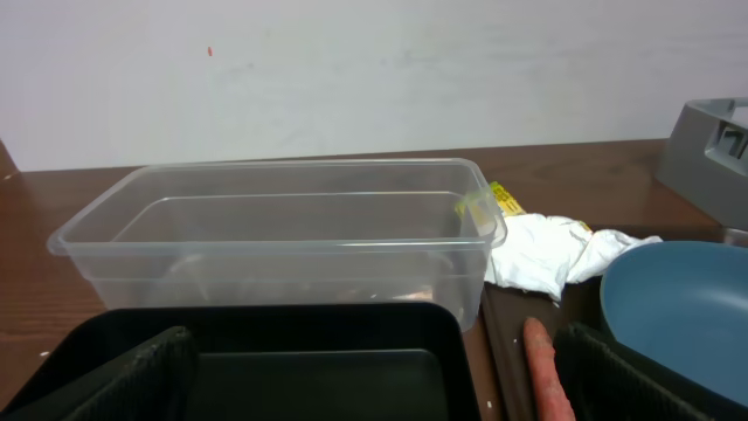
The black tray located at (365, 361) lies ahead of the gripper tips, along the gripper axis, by 0.13 metres.
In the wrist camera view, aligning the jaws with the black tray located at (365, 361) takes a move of 0.01 metres to the left and 0.15 metres down.
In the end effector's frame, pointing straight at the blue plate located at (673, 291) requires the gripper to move down.
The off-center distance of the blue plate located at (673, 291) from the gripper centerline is 0.24 metres to the right.
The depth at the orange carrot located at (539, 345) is 0.26 metres.
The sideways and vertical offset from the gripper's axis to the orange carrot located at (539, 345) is 0.11 metres to the right and 0.13 metres down.
